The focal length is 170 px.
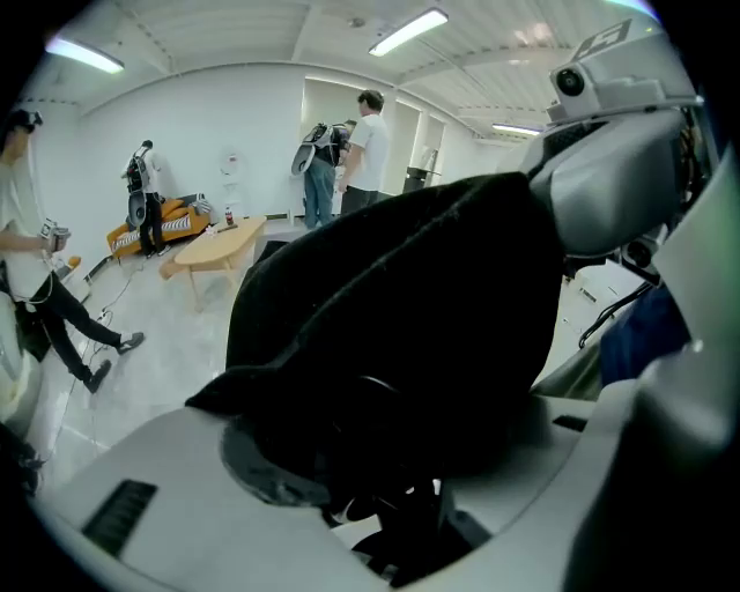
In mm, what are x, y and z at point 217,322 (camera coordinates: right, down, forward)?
(-1082, 219, 1042)

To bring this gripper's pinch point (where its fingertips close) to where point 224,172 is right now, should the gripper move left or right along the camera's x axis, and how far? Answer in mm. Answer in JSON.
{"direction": "left", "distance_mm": 2131}

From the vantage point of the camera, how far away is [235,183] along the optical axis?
2057 mm

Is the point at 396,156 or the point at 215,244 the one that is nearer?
the point at 215,244

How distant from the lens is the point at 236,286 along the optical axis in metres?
1.052

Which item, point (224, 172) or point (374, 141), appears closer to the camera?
point (374, 141)

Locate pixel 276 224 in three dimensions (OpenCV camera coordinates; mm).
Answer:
(-1525, -1153, 2691)

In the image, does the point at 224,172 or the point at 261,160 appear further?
the point at 261,160

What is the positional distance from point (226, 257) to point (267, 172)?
242.9 cm

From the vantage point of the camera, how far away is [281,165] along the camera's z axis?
7.889 feet

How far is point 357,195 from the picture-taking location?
146.6cm

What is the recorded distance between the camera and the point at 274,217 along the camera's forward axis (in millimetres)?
2893

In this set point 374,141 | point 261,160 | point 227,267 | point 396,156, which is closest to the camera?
point 227,267

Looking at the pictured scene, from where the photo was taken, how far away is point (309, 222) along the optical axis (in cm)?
256.1

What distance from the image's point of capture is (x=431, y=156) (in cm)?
374.4

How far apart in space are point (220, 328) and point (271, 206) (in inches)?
101.98

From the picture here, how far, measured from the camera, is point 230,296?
4.149 feet

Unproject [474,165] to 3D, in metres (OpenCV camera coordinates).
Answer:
(3.405, -3.976, 4.253)

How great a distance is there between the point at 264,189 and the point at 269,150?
2.141ft

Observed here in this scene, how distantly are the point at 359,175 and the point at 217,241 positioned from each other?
125.7 centimetres

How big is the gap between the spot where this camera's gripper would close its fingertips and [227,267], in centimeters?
125.9

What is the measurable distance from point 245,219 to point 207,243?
0.588 m

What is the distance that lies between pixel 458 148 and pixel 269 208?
504.8 cm

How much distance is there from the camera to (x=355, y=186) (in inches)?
55.84

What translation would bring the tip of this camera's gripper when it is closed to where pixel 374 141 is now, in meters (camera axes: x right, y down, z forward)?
(0.058, -1.319, 1.087)

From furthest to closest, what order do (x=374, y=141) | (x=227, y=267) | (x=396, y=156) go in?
(x=396, y=156) > (x=374, y=141) > (x=227, y=267)
